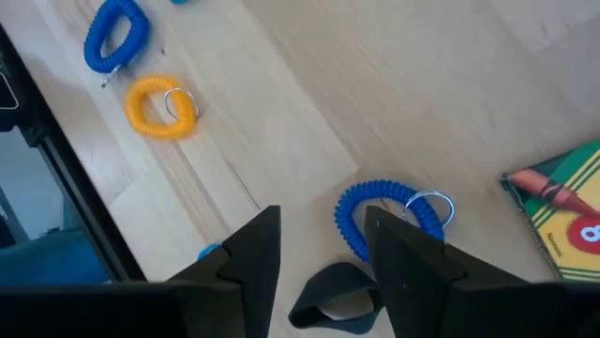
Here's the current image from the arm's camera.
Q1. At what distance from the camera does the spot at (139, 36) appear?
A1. 21 centimetres

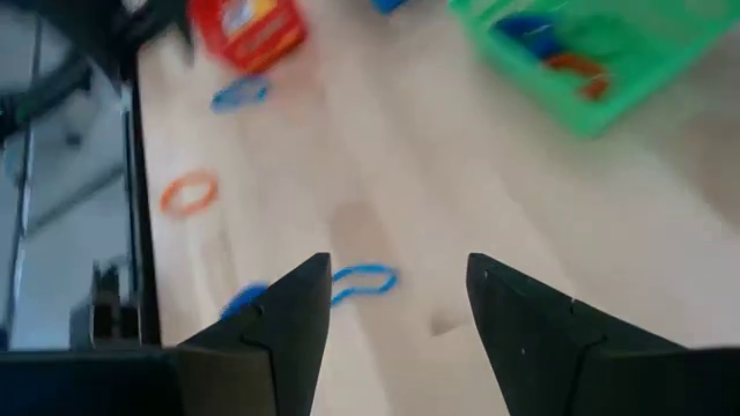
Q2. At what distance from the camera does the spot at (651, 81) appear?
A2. 21 centimetres

